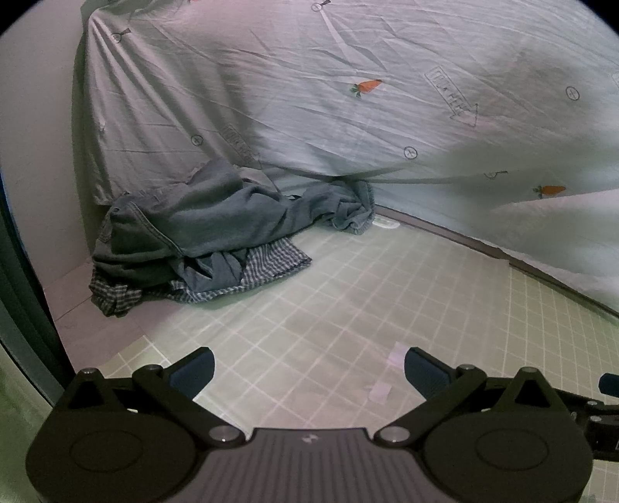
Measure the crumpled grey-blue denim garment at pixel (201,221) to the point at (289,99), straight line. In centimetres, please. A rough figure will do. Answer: 37
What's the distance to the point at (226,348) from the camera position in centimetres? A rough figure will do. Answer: 37
